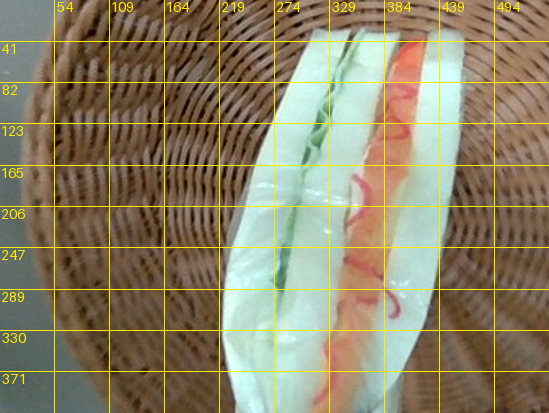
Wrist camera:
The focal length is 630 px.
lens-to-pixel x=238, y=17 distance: 10.9 inches
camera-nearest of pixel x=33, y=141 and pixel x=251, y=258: pixel x=251, y=258
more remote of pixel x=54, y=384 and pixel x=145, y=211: pixel x=54, y=384
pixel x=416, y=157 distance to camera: 5.9 inches
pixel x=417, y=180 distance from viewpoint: 5.8 inches
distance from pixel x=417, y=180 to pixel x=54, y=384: 11.3 inches
